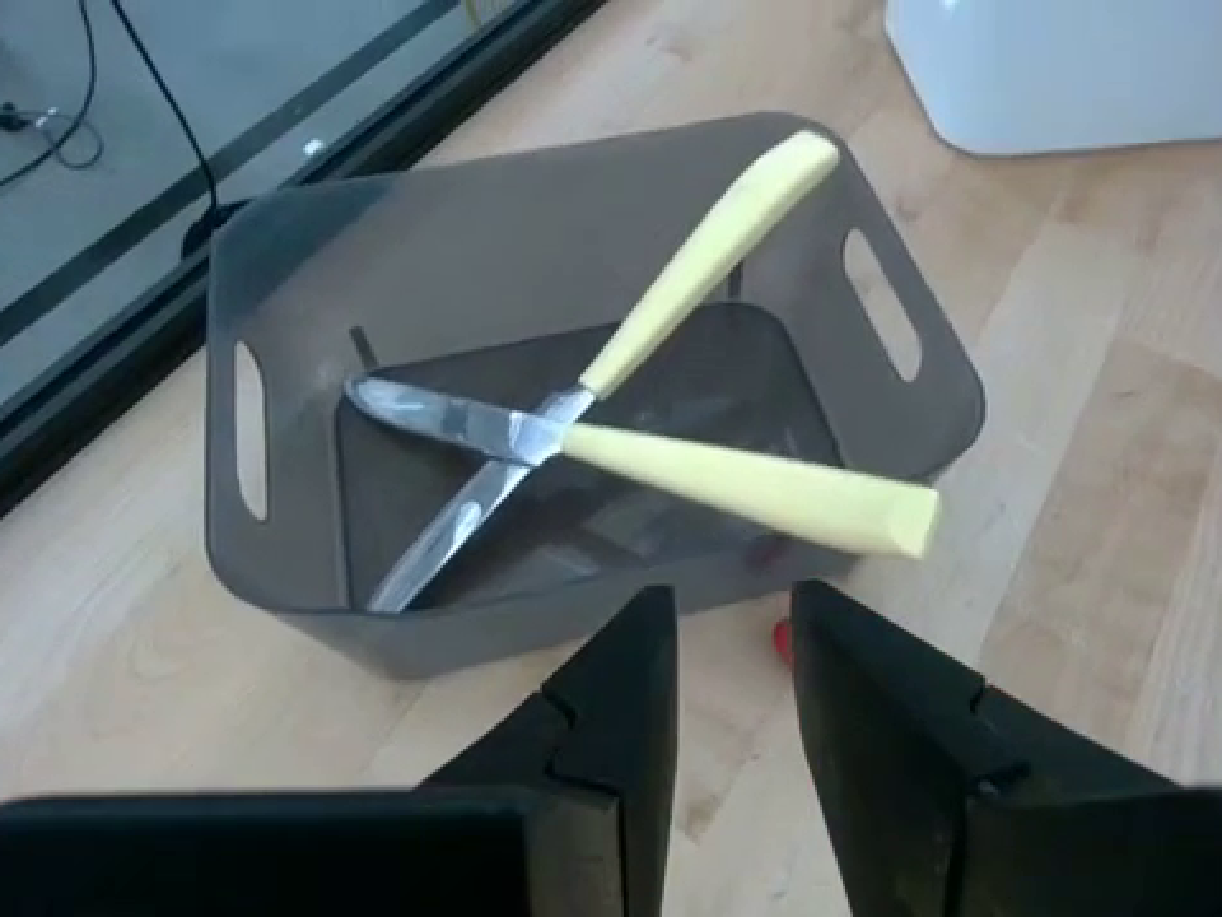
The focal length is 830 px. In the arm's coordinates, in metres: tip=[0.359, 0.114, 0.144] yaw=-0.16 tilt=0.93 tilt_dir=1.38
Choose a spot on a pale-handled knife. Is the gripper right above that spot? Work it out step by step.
Pale-handled knife: at (851, 510)
Spot straight below the gripper: (665, 823)
Gap right in the image ≈ 0.041 m
Gap up in the image ≈ 0.058 m
Image right, in the arm's axes = (cos(yaw), sin(yaw)) = (cos(-0.16), sin(-0.16)) = (0.987, -0.159)
Image up, in the arm's axes = (-sin(yaw), cos(yaw)) = (0.159, 0.987)
Move = gap right · image right + gap up · image up = 0.041 · (0.987, -0.159) + 0.058 · (0.159, 0.987) = (0.050, 0.051) m
Goal = tip + move = (0.359, 0.114) + (0.050, 0.051) = (0.409, 0.165) m
Distance to move = √(0.050² + 0.051²) = 0.071 m
Lined up (within 0.02 m)? 0.071 ≥ 0.02, so no
